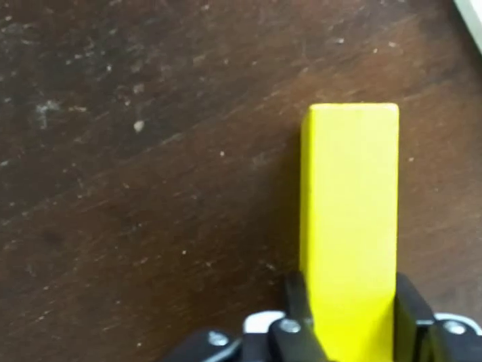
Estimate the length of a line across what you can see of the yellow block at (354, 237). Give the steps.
Physical size ~ 3.0 cm
Edge pixels: (299, 236), (397, 238)
Apparent size = sqrt((397 - 299)**2 + (238 - 236)**2) = 98 px
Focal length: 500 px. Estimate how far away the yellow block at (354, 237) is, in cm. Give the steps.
Distance = focal length * physical size / apparent size = 500 * 3.0 / 98 = 15.3 cm
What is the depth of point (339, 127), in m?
0.15
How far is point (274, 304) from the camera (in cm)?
17.7
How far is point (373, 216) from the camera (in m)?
0.15
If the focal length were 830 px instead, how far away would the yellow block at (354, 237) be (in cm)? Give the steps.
Distance = focal length * physical size / apparent size = 830 * 3.0 / 98 = 25.4 cm
